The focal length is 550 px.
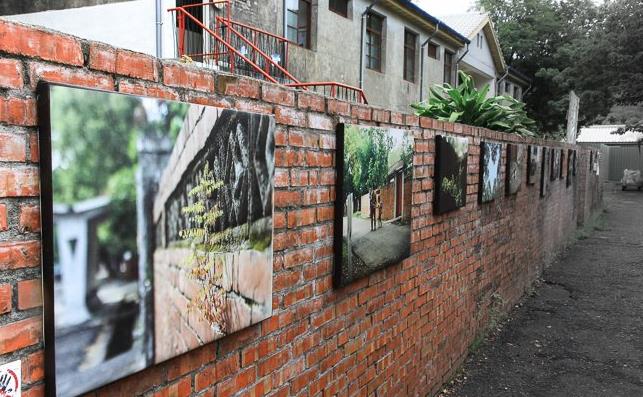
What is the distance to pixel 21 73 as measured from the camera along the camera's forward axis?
4.18 feet

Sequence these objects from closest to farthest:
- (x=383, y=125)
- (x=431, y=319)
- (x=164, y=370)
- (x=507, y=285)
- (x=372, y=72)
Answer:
(x=164, y=370), (x=383, y=125), (x=431, y=319), (x=507, y=285), (x=372, y=72)

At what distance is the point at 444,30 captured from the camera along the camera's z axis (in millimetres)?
19484

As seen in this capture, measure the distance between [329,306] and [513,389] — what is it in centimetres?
244

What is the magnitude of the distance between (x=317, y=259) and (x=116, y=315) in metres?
1.22

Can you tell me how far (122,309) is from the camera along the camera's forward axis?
1.48 metres

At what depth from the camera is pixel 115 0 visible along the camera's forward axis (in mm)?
10078

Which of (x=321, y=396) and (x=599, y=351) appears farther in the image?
(x=599, y=351)

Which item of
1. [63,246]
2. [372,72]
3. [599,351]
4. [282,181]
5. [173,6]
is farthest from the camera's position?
[372,72]

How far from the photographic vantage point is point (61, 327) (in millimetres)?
1316

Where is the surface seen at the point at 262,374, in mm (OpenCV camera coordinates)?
(-233, 696, 2182)

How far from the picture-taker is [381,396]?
3271 millimetres

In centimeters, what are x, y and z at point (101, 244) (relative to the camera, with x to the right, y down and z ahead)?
(-55, 12, 139)

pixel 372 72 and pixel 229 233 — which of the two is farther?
pixel 372 72

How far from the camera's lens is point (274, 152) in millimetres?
2162

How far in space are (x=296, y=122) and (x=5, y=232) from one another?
1308 mm

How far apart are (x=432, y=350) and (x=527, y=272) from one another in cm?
375

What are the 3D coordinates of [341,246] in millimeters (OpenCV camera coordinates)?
(97, 233, 2680)

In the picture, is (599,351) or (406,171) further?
(599,351)

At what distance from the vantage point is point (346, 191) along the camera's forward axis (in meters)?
2.69

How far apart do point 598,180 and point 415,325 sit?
15.9 m

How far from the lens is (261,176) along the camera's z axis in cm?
206

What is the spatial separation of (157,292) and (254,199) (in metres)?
0.55
